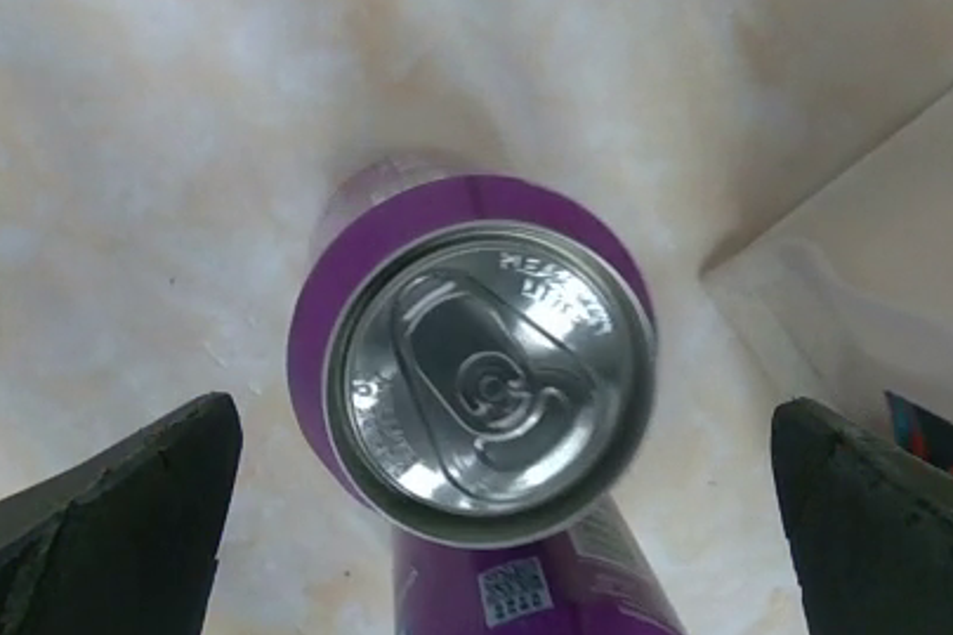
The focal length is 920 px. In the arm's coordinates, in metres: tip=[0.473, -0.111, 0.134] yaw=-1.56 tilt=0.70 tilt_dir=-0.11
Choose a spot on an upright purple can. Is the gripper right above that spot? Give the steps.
Upright purple can: pixel (484, 362)
Spot straight below the gripper: (505, 423)
Gap right in the image ≈ -0.003 m
Gap up in the image ≈ 0.010 m
Image right, in the arm's axes = (cos(yaw), sin(yaw)) = (cos(-1.56), sin(-1.56)) = (0.011, -1.000)
Image up, in the arm's axes = (-sin(yaw), cos(yaw)) = (1.000, 0.011)
Move = gap right × image right + gap up × image up = -0.003 × (0.011, -1.000) + 0.010 × (1.000, 0.011) = (0.010, 0.003) m
Goal = tip + move = (0.473, -0.111) + (0.010, 0.003) = (0.483, -0.108) m
Length of the move = √(0.010² + 0.003²) = 0.010 m
Lined up (within 0.02 m)? 0.010 < 0.02, so yes
